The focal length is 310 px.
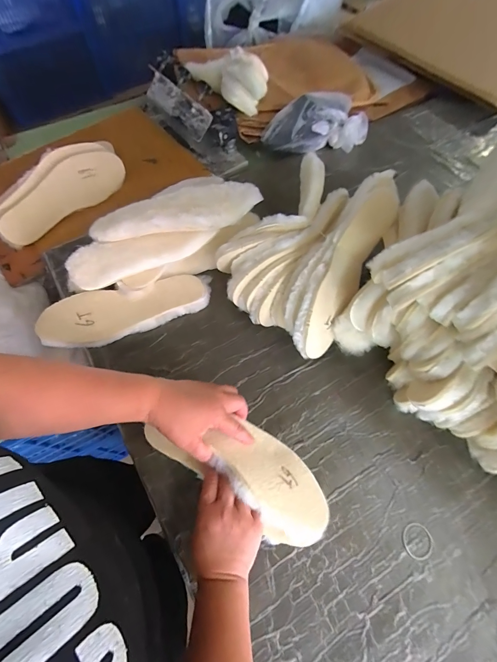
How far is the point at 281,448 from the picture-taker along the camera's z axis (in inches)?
17.77

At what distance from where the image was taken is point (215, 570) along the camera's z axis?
0.351 m

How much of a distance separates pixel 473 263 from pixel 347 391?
0.850ft

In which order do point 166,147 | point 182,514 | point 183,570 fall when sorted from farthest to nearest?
point 166,147, point 182,514, point 183,570

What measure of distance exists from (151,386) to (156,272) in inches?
9.55

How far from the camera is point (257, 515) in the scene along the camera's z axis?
37.7 cm

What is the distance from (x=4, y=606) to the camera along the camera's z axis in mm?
174

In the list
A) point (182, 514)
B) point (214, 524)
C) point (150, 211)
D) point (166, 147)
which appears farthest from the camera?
point (166, 147)

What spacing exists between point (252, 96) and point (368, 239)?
1.278 feet

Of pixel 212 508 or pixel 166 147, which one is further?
pixel 166 147

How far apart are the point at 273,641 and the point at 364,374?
0.379 metres

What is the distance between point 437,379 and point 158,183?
2.277ft

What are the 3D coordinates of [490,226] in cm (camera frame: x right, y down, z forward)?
(27.0, -11.7, 35.1)

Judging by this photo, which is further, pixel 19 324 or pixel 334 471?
pixel 19 324

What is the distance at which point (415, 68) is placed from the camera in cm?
90.1

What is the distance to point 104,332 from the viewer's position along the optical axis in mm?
525

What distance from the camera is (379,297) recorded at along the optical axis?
0.455 metres

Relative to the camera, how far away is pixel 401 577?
41.7 centimetres

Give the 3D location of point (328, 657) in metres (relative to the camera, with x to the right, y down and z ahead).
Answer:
(0.096, 0.391, 0.376)

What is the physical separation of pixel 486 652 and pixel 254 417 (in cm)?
39.5

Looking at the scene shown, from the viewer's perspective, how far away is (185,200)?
0.539 meters

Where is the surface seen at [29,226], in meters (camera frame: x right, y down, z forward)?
(-0.442, -0.212, 0.635)

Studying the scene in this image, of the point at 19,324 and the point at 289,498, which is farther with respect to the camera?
the point at 19,324
